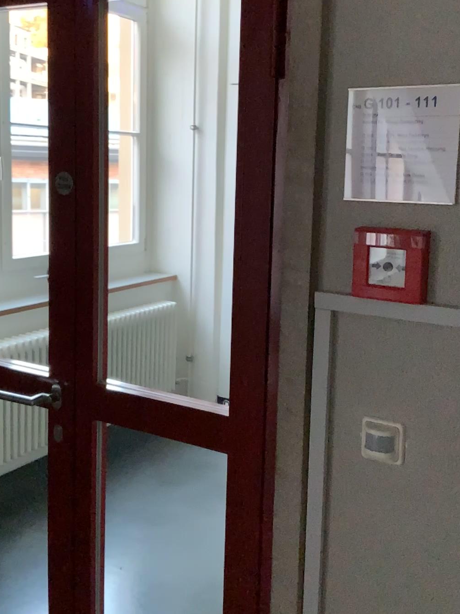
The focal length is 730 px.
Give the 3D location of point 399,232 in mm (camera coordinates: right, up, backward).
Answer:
(315, 137, -1343)

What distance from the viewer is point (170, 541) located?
3280 millimetres

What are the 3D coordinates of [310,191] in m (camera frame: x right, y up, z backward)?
(0.16, 0.22, -1.40)

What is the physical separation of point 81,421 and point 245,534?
51 centimetres

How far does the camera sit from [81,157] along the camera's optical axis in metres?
1.78

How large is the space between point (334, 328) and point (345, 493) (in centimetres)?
33

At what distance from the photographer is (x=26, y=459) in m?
3.82

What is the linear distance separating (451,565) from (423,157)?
0.77m

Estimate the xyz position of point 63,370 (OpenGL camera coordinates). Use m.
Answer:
(-0.43, -0.16, -1.93)

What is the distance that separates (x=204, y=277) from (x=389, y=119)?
140 inches

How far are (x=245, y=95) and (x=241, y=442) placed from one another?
765 mm

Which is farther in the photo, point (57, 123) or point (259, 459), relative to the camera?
point (57, 123)

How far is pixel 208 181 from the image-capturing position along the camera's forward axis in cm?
473

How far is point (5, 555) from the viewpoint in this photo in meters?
3.13

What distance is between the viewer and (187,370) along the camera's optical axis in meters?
4.94

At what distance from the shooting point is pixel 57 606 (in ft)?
6.74

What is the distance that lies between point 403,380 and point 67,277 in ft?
3.01

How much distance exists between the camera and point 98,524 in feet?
6.48

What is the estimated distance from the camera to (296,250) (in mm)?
1422
